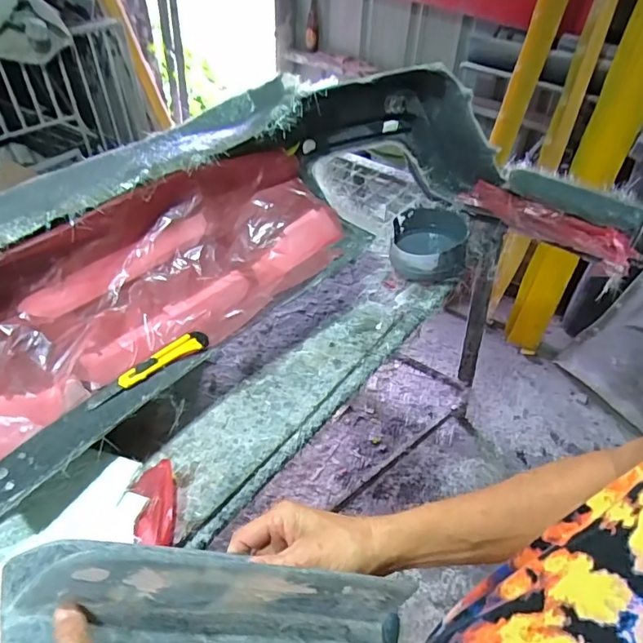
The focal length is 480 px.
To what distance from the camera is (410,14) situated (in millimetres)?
2119

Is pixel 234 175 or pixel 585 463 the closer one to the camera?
pixel 585 463

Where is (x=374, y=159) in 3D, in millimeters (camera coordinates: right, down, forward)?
(154, -475, 1403)

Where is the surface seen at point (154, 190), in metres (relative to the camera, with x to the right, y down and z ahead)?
(-0.285, -0.224, 0.816)

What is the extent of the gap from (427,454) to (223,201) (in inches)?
43.24

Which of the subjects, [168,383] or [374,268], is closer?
[168,383]

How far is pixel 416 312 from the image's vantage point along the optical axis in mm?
998

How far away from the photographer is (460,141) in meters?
1.118

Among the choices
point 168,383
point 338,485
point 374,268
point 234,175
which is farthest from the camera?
point 338,485

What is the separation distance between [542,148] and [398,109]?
1.009 metres

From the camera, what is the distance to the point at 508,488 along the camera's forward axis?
40.4 centimetres

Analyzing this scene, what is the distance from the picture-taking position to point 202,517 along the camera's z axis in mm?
684

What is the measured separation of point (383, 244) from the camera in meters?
1.161

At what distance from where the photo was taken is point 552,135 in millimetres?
1779

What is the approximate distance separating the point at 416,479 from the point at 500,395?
1.624 ft

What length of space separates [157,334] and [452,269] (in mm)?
621

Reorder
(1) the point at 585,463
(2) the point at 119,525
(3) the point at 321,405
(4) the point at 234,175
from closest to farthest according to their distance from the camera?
(1) the point at 585,463 < (2) the point at 119,525 < (3) the point at 321,405 < (4) the point at 234,175

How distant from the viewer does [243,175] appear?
0.944 metres

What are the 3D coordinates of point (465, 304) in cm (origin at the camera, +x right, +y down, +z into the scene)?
(63.2, -7.3, 209.7)

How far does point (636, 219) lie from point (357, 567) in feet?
3.403

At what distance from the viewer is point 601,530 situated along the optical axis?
262 mm

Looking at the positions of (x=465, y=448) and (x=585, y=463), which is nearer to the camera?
(x=585, y=463)

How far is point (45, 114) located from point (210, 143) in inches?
45.03
